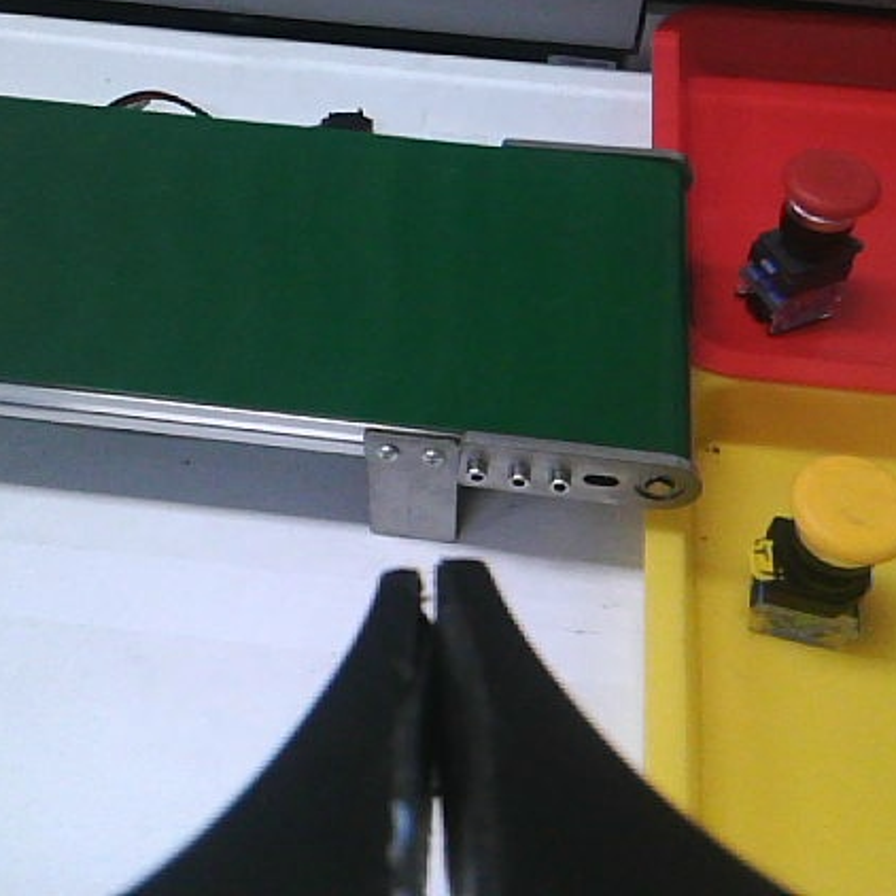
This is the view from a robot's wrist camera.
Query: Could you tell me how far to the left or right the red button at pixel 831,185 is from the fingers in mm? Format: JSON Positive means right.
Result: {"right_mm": 153}
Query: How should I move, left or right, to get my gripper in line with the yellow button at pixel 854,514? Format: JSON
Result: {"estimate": "right"}
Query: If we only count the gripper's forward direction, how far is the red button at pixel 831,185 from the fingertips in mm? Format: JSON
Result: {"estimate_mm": 315}
